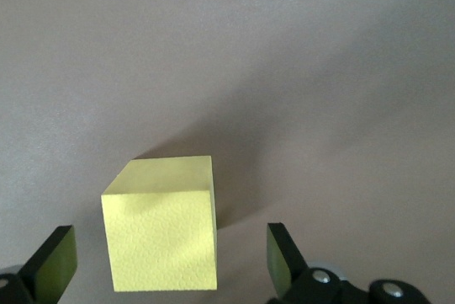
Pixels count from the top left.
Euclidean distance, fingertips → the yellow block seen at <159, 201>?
approx. 0.6 inches
